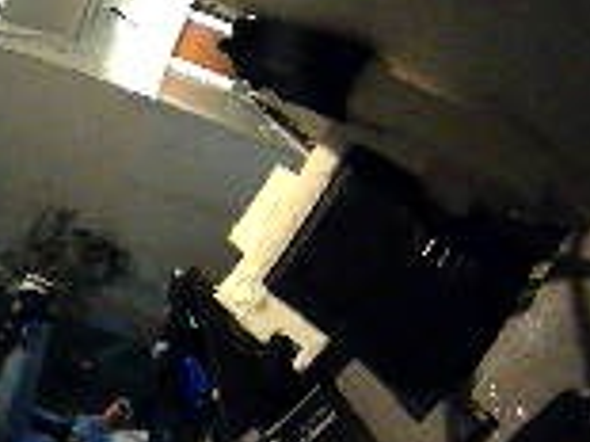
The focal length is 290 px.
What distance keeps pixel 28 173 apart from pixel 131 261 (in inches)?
38.89

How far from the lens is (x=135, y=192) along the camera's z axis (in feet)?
5.427

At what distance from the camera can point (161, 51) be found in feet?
11.964

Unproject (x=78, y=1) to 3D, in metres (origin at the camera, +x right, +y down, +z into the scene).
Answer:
(-2.273, -2.582, 2.121)

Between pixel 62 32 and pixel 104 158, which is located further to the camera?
pixel 62 32

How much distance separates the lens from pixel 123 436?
26.64 inches

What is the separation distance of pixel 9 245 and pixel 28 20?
9.380 ft

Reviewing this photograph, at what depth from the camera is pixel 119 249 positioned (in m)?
1.794

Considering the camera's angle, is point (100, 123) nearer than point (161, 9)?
Yes

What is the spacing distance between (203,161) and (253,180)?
1.111 feet

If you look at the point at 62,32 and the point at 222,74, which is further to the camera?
the point at 222,74

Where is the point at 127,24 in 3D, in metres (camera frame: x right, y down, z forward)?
(-2.311, -3.019, 3.288)

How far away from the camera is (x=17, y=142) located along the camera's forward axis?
1270 mm

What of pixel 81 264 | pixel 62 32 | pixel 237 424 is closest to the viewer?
pixel 237 424

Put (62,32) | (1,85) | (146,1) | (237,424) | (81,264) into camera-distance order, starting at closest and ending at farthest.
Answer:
(237,424) → (1,85) → (81,264) → (62,32) → (146,1)

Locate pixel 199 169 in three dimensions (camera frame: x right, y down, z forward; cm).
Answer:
(-57.3, -31.8, 171.1)

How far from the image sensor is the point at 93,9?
2449 millimetres

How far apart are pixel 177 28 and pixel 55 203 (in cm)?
356.7

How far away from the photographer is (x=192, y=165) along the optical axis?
66.45 inches

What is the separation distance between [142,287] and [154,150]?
1081 mm

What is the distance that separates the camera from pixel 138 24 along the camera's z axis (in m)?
3.402

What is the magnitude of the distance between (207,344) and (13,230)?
2.034m

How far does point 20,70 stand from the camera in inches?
43.12
